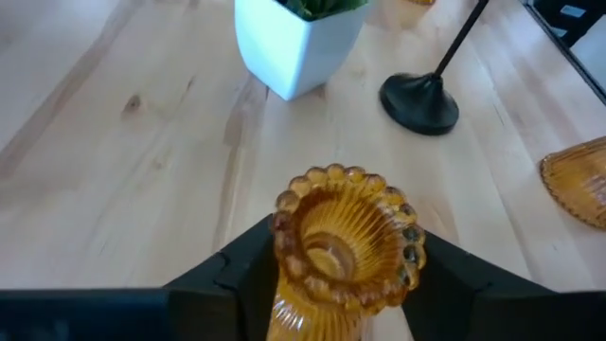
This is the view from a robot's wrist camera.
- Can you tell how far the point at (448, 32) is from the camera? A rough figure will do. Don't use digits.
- three hundred sixty-one millimetres
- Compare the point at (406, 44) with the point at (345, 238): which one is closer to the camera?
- the point at (345, 238)
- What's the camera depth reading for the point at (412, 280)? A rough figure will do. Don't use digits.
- seventy-four millimetres
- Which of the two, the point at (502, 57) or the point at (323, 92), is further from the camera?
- the point at (502, 57)
